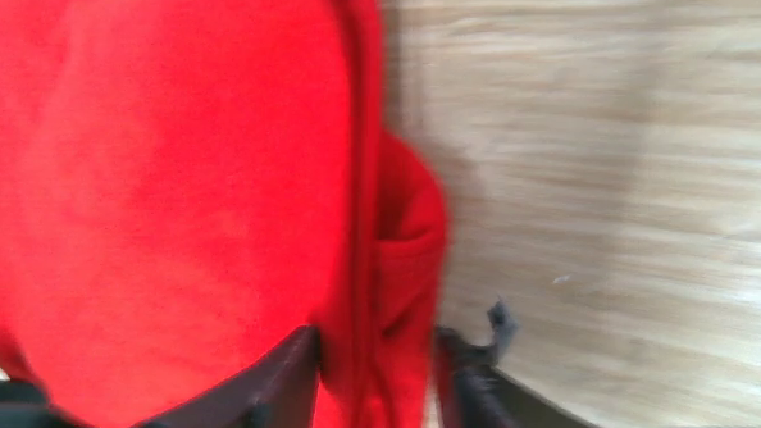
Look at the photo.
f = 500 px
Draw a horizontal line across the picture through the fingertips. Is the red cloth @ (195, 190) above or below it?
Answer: Above.
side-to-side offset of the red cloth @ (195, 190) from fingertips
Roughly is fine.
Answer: 0.06 m left.
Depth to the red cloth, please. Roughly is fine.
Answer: 0.16 m.
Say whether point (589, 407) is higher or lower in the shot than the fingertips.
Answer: Lower.
